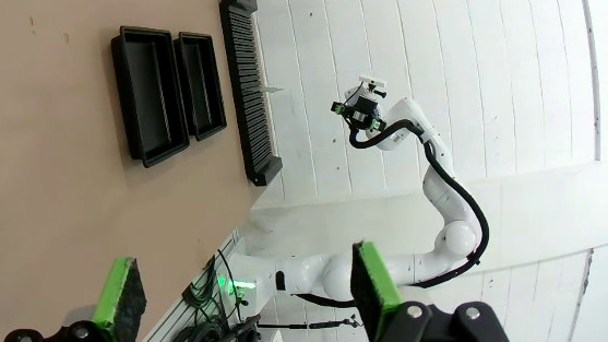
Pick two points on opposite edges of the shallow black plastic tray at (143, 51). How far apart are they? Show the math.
Real size ≈ 19.1 cm
Opposite edges: (138, 27), (161, 159)
Size in the image = √((161 − 138)² + (159 − 27)²) = 134 px
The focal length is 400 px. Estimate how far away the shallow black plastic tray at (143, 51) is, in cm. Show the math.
Depth = focal length × real size ÷ size in the image = 400 × 19.1 ÷ 134 = 57.0 cm
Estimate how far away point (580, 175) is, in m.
1.66
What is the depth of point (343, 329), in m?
2.22
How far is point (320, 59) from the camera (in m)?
2.06
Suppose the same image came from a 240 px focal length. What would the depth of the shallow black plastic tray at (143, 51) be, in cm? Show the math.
Depth = focal length × real size ÷ size in the image = 240 × 19.1 ÷ 134 = 34.2 cm
